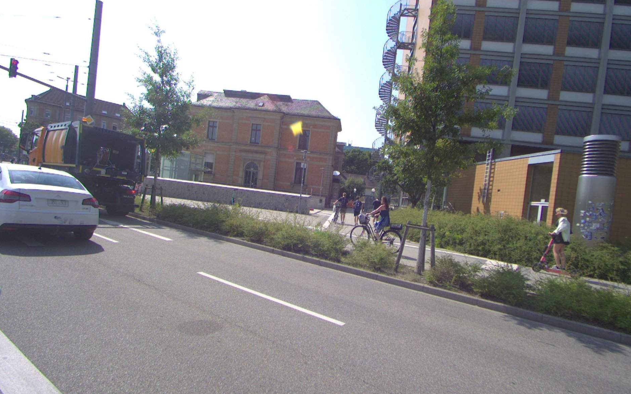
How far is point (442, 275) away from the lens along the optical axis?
7103 millimetres

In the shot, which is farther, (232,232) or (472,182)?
(472,182)

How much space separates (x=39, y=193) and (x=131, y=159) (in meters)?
7.34

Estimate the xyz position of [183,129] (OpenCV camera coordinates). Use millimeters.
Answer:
(-5711, -2794, 14440)

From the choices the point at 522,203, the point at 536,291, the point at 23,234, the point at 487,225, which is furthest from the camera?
the point at 522,203

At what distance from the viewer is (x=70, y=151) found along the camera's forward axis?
1123 centimetres

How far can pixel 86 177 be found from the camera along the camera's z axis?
37.9 ft

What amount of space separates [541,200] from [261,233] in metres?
17.7

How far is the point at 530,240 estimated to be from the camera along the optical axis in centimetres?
1139

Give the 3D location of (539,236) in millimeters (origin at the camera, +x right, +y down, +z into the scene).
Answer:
(7586, 1282, 11298)

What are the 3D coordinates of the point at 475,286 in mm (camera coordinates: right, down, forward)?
(3183, 1721, 6593)

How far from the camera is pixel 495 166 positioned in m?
23.2

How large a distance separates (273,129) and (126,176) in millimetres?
31196

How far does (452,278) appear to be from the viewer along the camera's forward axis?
739cm

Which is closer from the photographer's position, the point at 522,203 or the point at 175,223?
the point at 175,223

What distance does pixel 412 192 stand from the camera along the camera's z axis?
27950 millimetres

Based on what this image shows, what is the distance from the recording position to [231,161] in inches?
1679

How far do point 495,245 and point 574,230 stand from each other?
98.8 inches

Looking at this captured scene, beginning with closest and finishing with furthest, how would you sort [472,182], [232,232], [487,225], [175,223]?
[232,232] < [175,223] < [487,225] < [472,182]

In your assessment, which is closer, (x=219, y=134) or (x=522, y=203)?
(x=522, y=203)

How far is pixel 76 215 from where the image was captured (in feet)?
21.6

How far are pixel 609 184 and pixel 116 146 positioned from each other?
1693cm

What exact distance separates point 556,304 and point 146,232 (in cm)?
995
